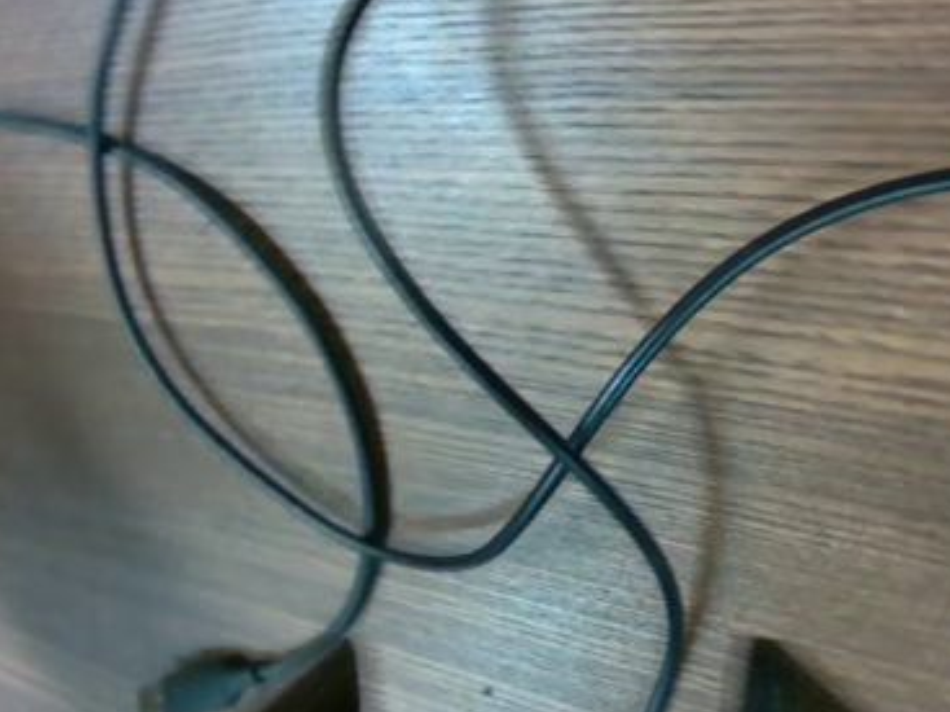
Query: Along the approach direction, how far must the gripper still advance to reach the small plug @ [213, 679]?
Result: 11.3 cm more.
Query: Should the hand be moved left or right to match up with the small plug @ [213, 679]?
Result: It's left for the small plug @ [213, 679].
